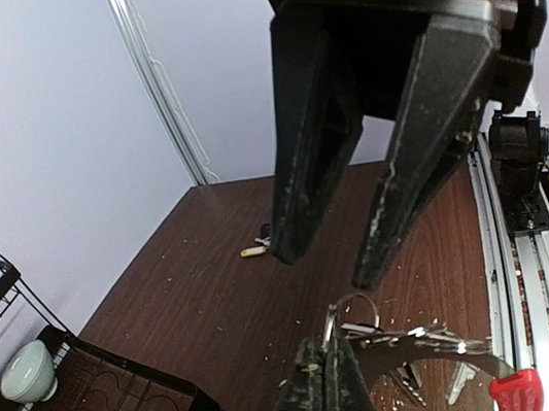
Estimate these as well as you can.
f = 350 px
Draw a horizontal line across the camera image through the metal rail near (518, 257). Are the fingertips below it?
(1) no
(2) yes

2

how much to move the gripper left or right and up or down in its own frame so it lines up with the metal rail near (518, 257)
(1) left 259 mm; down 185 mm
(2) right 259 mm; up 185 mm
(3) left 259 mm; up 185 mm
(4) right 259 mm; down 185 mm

4

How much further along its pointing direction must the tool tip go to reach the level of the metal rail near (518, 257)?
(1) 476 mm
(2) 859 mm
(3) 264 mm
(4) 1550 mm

3

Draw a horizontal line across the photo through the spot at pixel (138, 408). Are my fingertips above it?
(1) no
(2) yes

2

